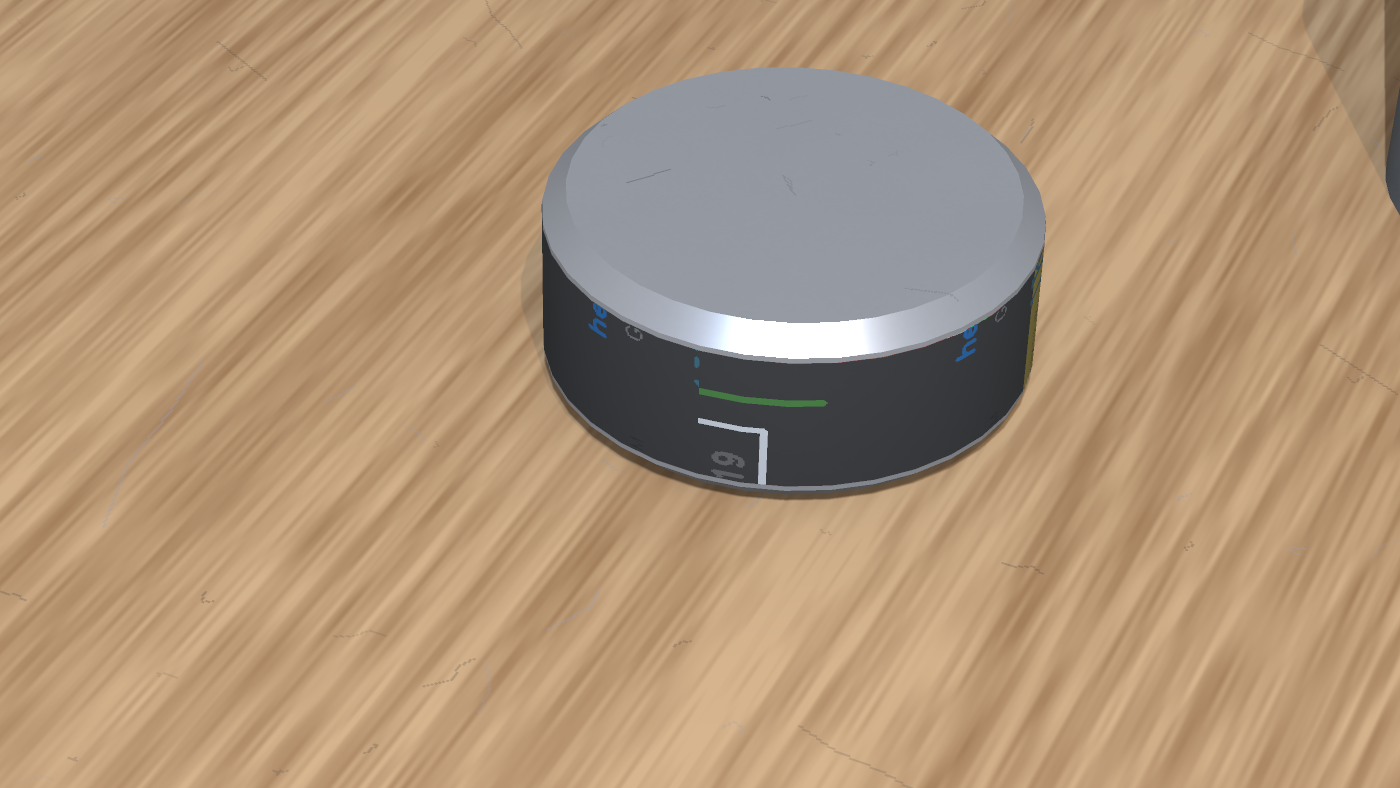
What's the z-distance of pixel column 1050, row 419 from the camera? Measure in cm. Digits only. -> 56
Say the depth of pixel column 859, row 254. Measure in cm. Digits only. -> 53
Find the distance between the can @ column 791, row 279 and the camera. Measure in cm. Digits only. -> 53
